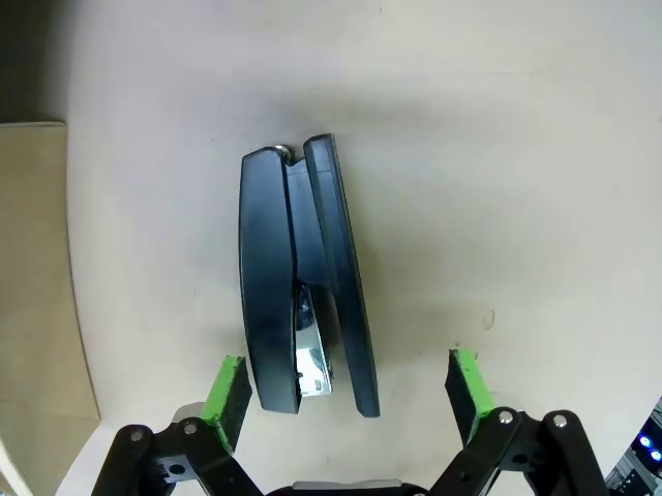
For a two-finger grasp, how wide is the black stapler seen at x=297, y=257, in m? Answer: 0.045 metres
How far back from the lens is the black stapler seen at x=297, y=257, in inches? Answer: 5.4 inches
